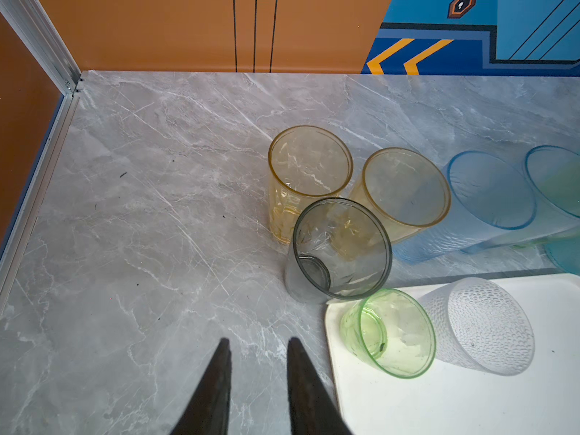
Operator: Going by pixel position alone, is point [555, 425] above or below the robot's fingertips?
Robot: below
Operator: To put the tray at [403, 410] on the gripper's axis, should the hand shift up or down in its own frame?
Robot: down
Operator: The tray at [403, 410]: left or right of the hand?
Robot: right
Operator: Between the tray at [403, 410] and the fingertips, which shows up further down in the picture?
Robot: the tray at [403, 410]
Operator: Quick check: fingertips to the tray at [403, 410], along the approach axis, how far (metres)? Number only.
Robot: 0.088
